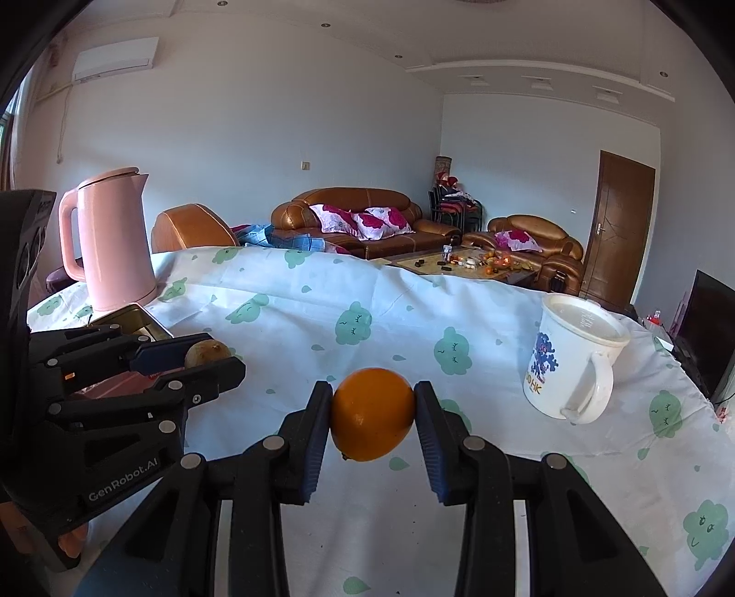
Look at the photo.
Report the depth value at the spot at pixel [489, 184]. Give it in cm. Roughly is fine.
364
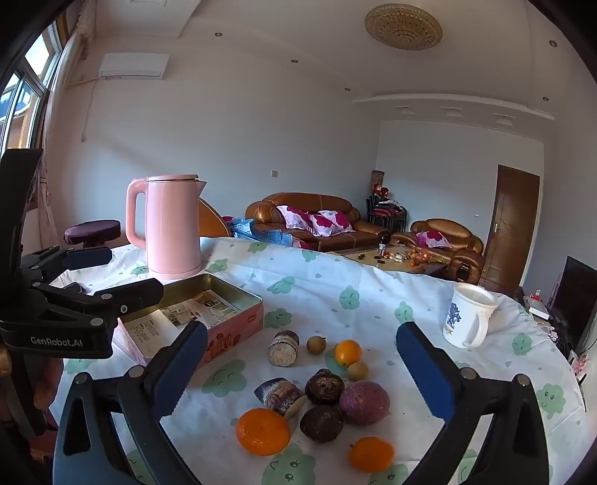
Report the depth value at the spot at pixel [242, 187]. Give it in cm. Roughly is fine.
275
